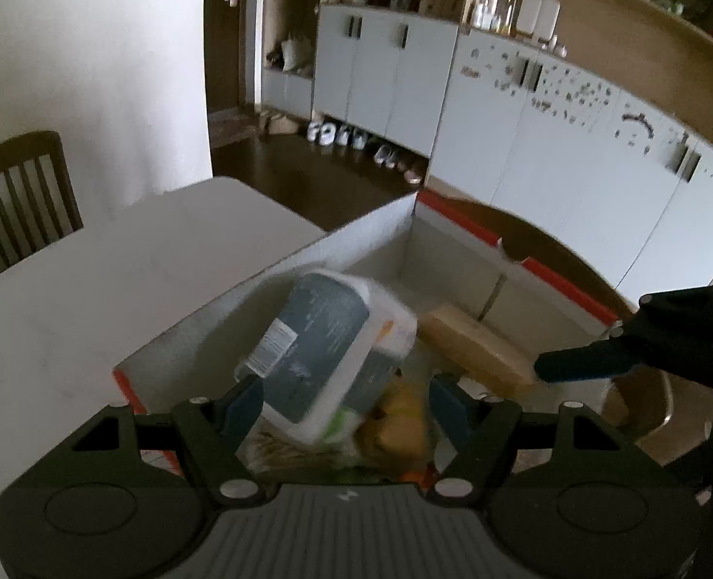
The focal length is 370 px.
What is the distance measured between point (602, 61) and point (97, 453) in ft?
6.85

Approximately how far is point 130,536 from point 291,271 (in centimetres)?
21.3

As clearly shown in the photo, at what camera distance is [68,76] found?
0.63 meters

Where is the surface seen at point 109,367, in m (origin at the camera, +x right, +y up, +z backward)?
(-0.223, -0.070, -0.271)

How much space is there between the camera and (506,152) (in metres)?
1.62

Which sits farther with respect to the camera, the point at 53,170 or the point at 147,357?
the point at 53,170

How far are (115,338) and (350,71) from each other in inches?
86.71

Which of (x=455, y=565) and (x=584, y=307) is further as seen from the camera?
(x=584, y=307)

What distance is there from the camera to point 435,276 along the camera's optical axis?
13.57 inches

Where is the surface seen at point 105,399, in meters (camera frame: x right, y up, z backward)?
(-0.215, -0.093, -0.249)

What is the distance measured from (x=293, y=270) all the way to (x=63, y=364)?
0.822ft

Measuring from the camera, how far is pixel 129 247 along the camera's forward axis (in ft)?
1.25

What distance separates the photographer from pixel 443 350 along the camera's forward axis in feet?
0.88

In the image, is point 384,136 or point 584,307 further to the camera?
point 384,136

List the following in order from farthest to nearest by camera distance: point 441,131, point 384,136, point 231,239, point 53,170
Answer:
point 384,136 → point 441,131 → point 53,170 → point 231,239

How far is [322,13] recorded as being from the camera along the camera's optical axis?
6.101 ft

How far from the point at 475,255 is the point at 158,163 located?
1.13m

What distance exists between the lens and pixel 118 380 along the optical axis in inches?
6.28

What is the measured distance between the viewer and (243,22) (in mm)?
2212

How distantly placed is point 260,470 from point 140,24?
44.83 inches

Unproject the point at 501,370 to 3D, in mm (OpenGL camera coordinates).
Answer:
(106, -59, -249)

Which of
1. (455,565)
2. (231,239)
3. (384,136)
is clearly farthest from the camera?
(384,136)

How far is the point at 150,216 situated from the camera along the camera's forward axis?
0.43 metres
